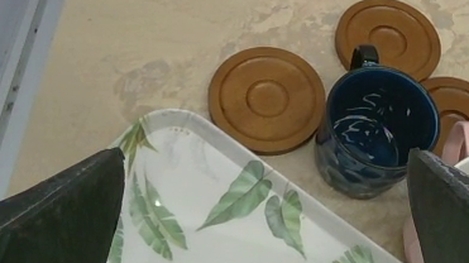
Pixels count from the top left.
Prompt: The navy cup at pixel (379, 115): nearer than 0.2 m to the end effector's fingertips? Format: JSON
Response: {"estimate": false}

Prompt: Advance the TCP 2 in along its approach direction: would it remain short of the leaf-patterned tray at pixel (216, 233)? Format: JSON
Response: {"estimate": true}

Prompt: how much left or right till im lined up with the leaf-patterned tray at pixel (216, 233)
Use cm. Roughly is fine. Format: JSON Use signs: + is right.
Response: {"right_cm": -5}

